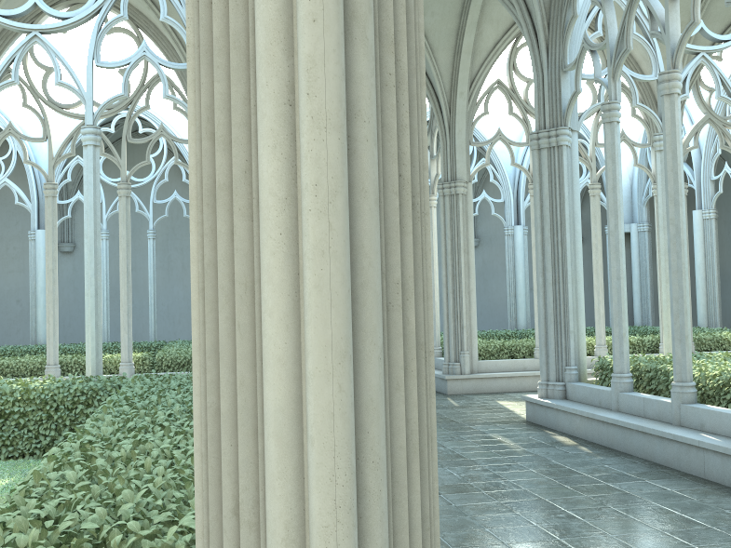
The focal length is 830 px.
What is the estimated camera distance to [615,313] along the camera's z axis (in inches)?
390

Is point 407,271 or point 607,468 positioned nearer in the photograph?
point 407,271

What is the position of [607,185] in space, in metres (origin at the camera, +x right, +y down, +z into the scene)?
(2.91, -1.06, 10.01)

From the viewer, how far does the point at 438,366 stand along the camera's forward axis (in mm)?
17250

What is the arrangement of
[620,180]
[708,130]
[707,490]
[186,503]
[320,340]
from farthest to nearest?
[708,130]
[620,180]
[707,490]
[186,503]
[320,340]

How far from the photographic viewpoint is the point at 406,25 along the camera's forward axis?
244 cm

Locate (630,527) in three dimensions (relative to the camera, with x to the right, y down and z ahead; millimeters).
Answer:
(1931, 1851, 6056)

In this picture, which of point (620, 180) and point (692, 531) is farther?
point (620, 180)

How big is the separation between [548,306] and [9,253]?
20.5 metres

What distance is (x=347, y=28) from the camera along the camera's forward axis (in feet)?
7.31

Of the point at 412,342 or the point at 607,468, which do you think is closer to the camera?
the point at 412,342

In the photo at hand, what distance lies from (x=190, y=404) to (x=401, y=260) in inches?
186

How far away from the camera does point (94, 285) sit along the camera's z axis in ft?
33.8

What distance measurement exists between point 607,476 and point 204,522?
20.8 feet

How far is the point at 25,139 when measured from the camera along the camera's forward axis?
14.7 metres

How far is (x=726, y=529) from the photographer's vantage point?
5958mm

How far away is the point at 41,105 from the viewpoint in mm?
14755

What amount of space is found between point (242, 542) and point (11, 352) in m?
21.2

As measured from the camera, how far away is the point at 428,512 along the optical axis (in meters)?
2.39

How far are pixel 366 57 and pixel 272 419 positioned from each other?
3.30ft

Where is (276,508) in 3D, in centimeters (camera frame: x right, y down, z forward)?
(-23, 61, 215)

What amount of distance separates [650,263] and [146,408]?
21910mm

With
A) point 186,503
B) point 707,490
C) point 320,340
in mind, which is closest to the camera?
point 320,340
